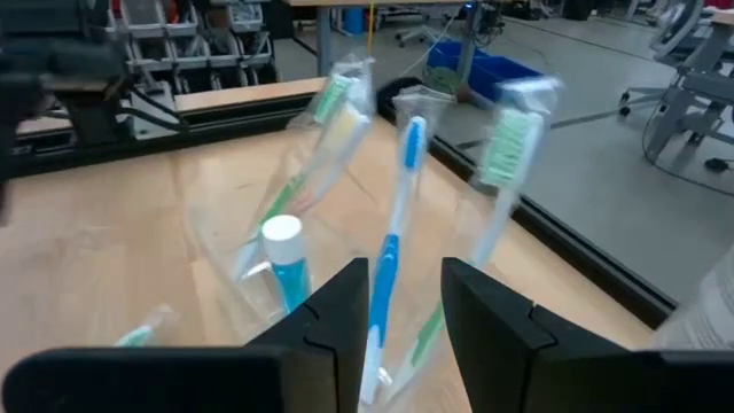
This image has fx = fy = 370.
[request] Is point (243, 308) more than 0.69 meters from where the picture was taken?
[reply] no
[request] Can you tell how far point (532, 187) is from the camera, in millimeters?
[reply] About 1999 millimeters from the camera.
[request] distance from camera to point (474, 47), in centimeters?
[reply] Depth: 279.8 centimeters.
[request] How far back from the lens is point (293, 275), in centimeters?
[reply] It's about 21.6 centimeters away.
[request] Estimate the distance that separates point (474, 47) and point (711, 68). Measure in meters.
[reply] ~1.416 meters
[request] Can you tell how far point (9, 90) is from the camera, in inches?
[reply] About 7.7 inches from the camera.
